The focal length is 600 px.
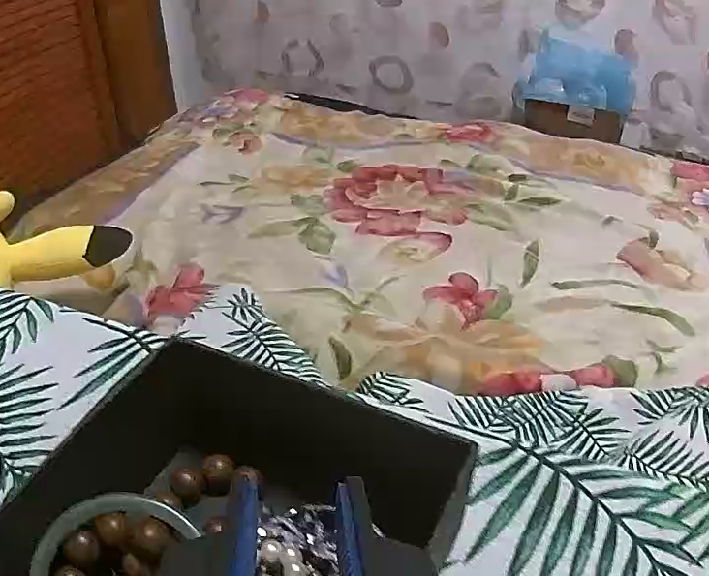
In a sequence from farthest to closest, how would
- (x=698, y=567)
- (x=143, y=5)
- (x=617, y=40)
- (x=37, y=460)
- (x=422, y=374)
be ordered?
(x=143, y=5)
(x=617, y=40)
(x=422, y=374)
(x=37, y=460)
(x=698, y=567)

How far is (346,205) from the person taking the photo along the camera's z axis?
41.19 inches

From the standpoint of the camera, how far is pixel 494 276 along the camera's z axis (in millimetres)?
857

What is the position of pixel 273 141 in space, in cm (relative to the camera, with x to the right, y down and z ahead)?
(-17.1, -32.0, 126.5)

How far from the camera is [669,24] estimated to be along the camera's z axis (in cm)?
154.8

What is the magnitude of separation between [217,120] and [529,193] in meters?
0.708

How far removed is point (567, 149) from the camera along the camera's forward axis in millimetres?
1197

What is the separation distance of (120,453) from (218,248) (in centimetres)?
73.2

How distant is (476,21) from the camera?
1.792 meters

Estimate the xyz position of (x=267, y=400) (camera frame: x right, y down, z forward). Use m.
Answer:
(-0.032, 0.041, 0.215)

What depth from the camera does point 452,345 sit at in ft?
2.320

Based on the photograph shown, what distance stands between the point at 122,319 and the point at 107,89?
73.1cm

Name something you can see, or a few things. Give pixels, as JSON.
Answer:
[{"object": "pale green bangle", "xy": [44, 560]}]

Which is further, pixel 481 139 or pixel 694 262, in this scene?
pixel 481 139

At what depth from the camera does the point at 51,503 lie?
0.183 m

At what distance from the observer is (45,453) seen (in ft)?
0.826

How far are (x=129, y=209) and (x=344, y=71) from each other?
1297mm

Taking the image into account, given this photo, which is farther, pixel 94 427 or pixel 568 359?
pixel 568 359
